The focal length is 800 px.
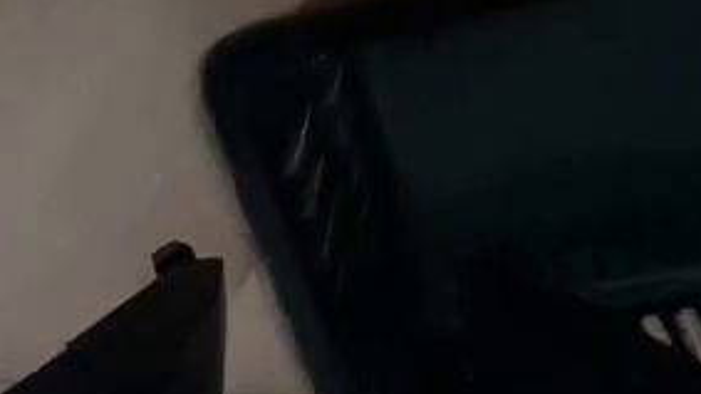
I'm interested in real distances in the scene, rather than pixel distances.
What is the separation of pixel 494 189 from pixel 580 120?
2.0cm

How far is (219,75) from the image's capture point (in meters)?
0.080

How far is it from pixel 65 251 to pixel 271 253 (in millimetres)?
76

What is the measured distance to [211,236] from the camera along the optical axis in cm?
15.5

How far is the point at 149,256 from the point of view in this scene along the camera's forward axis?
156mm

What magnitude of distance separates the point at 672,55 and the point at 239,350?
103mm

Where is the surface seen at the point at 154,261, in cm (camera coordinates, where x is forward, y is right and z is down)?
(15.6, -3.9, 1.3)

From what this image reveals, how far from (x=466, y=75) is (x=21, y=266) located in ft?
0.303

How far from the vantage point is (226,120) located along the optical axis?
0.270ft

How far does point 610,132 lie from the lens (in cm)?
15.0

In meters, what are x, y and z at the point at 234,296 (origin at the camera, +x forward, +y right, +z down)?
(0.165, -0.024, 0.020)

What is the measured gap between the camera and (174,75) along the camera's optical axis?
0.134 meters

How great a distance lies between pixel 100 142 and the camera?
0.140m

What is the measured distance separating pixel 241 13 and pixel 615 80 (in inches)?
2.63

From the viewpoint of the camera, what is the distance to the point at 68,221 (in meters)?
0.149

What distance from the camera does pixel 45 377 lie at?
0.219ft

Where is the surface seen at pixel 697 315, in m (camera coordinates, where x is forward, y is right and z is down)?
(0.159, 0.065, 0.022)

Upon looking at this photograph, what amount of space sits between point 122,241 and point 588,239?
9.1cm
